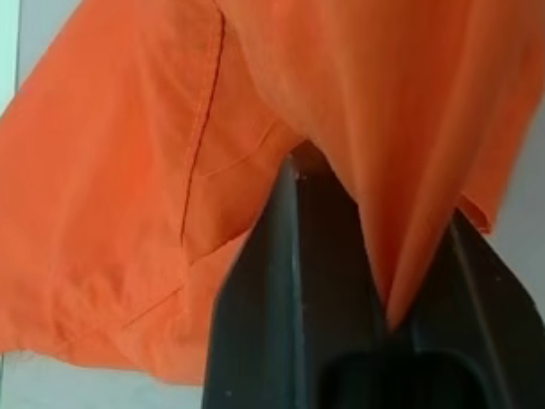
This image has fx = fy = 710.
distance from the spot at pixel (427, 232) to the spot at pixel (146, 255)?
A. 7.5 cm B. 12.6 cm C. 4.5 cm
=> A
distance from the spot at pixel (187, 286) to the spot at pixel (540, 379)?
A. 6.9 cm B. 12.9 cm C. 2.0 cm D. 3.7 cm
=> A
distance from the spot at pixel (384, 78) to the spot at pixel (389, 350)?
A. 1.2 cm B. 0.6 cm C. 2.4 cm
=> C
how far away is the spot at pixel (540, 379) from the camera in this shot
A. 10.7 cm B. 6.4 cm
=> B
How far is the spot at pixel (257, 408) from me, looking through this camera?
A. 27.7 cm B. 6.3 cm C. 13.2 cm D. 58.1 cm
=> B
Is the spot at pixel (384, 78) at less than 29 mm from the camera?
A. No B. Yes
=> A
